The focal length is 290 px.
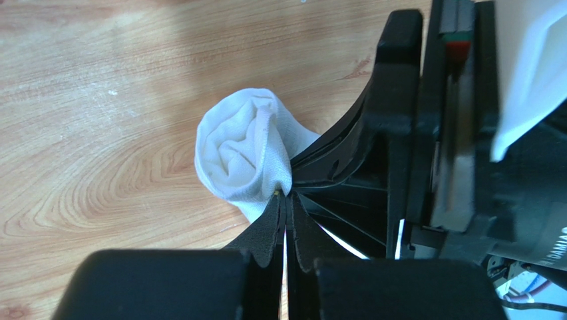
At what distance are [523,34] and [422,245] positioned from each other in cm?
6.5

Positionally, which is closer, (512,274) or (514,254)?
(514,254)

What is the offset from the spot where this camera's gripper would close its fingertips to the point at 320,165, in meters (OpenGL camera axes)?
(0.015, 0.017, 0.027)

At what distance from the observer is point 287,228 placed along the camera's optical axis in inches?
3.80

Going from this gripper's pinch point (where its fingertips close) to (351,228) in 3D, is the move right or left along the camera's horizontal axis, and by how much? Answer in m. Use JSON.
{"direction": "right", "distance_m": 0.033}

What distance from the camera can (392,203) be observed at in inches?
3.58

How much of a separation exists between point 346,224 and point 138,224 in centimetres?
12.7

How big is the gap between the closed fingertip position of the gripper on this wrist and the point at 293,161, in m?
0.019

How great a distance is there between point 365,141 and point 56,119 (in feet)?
0.503

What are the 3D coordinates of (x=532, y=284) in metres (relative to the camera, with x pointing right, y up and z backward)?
(0.378, -0.188, -0.441)

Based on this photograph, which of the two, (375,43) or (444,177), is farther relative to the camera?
(375,43)

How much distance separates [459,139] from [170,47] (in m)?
0.145

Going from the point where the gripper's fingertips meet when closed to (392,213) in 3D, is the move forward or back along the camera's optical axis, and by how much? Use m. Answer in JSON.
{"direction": "back", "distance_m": 0.054}

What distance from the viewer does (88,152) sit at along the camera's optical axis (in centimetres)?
15.3

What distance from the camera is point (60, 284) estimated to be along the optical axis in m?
0.171

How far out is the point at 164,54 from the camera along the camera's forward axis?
0.152 metres

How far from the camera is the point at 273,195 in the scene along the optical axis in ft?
0.443

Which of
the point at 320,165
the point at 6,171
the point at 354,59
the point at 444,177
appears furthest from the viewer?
the point at 354,59

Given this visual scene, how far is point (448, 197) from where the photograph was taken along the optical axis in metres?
0.059

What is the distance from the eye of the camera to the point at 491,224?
2.20 inches

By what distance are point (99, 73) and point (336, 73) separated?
13.8 centimetres

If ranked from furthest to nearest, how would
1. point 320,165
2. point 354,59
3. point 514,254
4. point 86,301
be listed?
point 354,59, point 320,165, point 514,254, point 86,301

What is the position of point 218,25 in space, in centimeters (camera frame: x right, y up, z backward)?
(-3.8, 7.5, -15.7)

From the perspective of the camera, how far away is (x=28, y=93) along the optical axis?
135 millimetres

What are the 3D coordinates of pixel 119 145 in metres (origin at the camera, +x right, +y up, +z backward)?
(-0.094, 0.009, -0.158)

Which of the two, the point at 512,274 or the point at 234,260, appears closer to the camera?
the point at 234,260

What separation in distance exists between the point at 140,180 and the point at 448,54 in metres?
0.165
